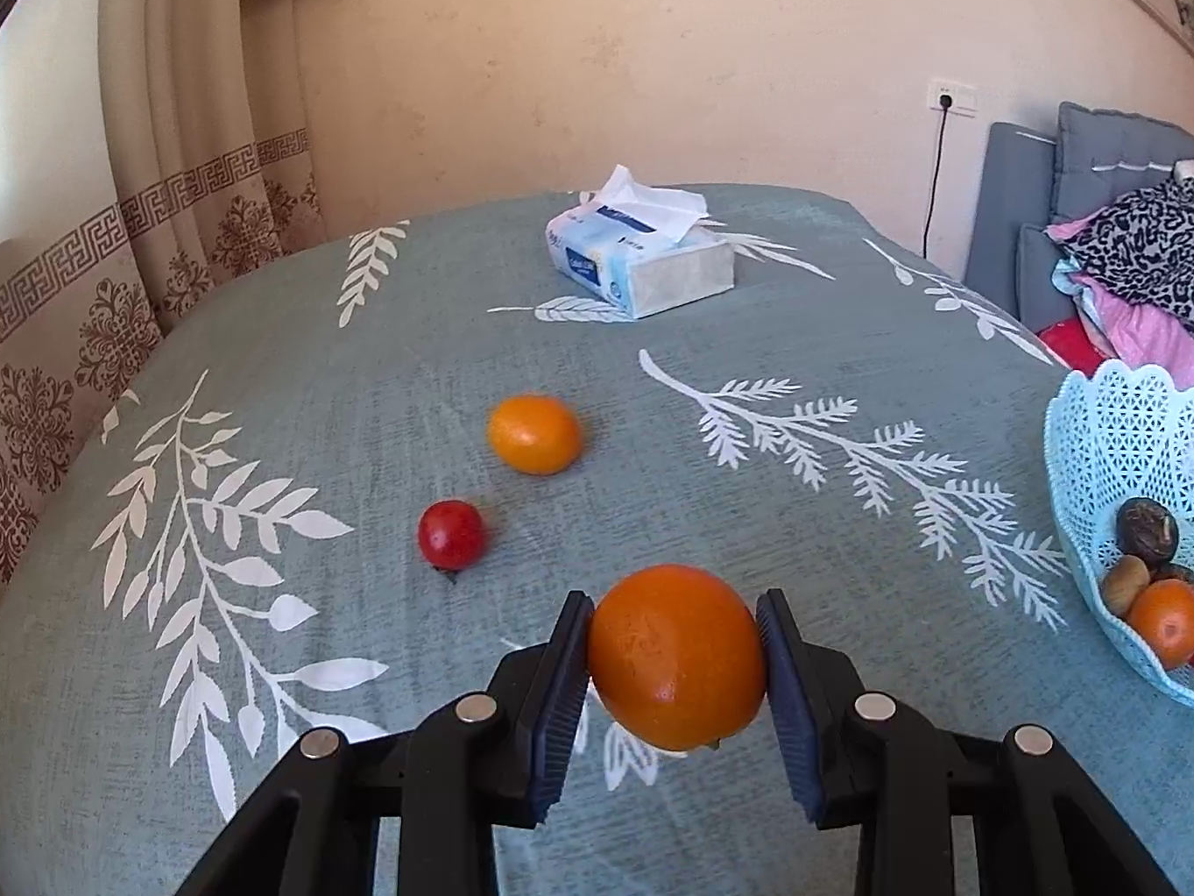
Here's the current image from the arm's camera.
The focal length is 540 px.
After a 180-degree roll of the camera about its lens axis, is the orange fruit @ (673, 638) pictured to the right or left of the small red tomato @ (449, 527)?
left
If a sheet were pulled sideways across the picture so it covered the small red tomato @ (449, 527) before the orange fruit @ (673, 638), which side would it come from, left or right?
left
